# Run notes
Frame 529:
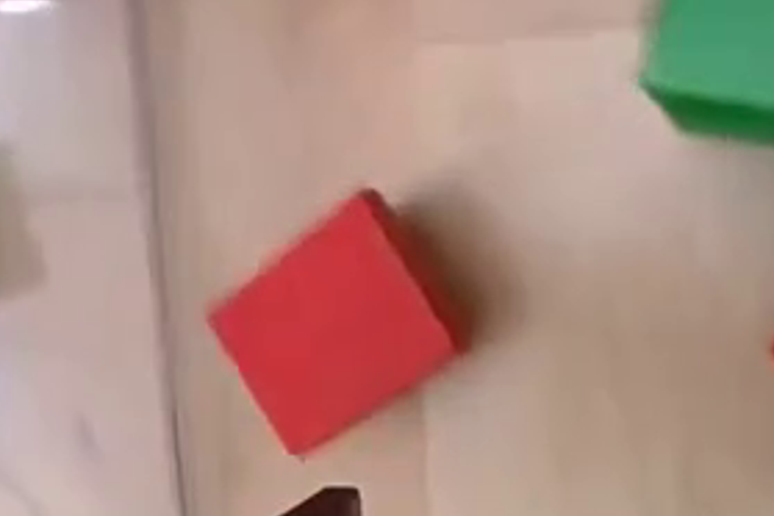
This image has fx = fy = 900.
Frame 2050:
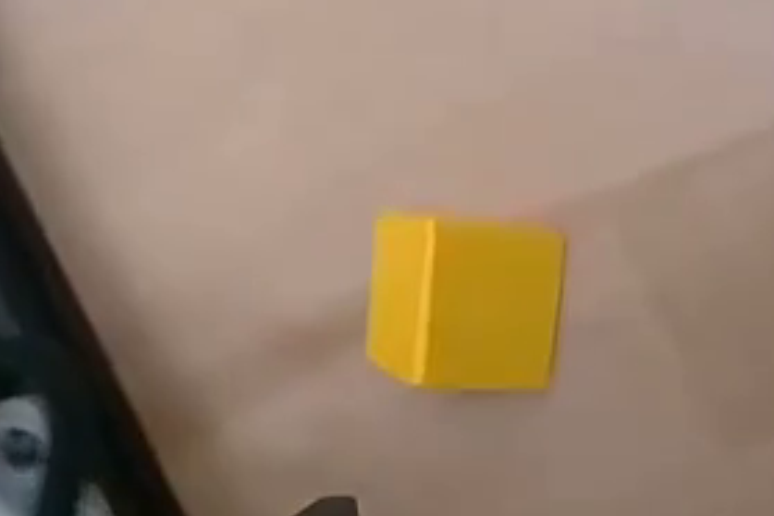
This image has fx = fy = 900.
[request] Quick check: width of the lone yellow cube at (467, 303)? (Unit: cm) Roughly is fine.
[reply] 4 cm
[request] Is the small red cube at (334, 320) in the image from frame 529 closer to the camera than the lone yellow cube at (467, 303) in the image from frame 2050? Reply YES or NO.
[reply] YES
